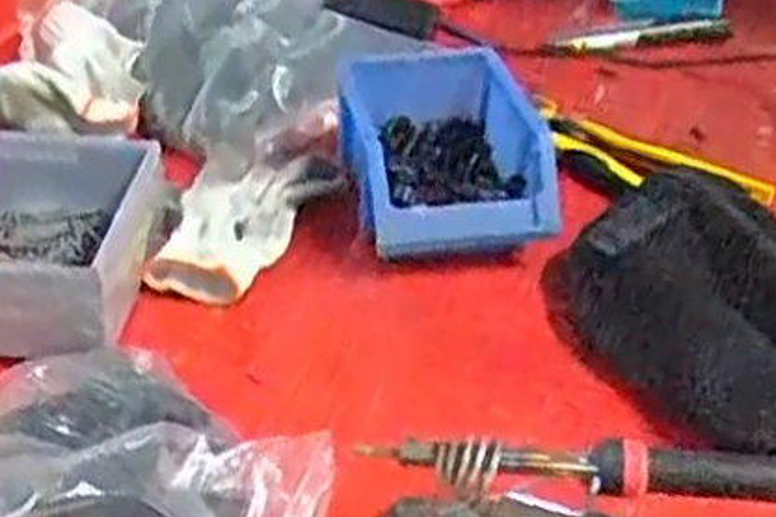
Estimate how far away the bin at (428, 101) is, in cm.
79.1
